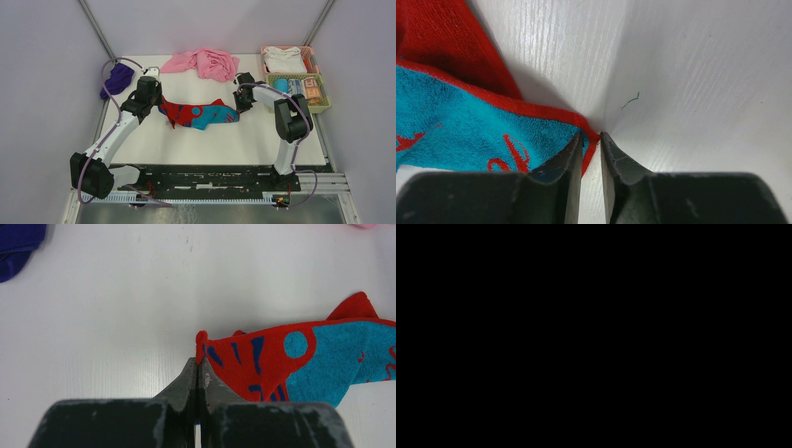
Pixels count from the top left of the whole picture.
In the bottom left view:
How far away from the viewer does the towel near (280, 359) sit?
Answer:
I'd estimate 31.3 centimetres.
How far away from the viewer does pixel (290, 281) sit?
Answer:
I'd estimate 34.1 centimetres.
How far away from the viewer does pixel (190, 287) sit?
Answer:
I'd estimate 33.1 centimetres.
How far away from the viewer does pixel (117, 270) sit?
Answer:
I'd estimate 32.8 centimetres.
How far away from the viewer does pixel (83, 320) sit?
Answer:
I'd estimate 31.8 centimetres.
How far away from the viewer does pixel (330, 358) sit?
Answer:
I'd estimate 31.9 centimetres.
